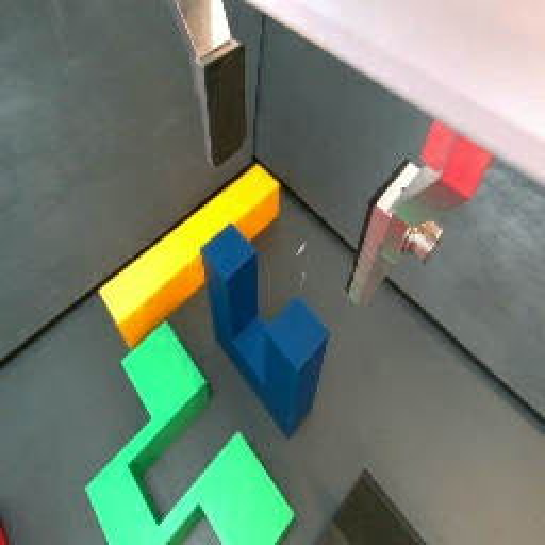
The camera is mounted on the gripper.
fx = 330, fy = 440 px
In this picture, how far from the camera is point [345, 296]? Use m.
The camera is 0.349 m from point [345, 296].
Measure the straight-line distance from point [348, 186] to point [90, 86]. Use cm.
I'd say 28.0 cm.
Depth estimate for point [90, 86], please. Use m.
0.332 m.
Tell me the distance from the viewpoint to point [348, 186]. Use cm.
Its depth is about 37.4 cm.
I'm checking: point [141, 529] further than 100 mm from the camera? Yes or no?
yes
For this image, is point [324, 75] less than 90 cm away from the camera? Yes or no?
yes
